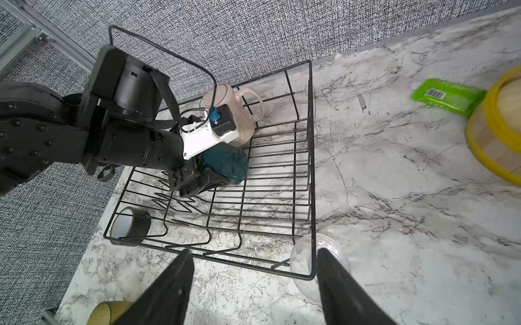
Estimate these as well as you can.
In this photo, the way the dish rack at (239, 225) must go, left or right, to reach the green packet is right.
Along the image's vertical axis, the green packet is displaced from the dish rack at (239, 225) in this direction: up.
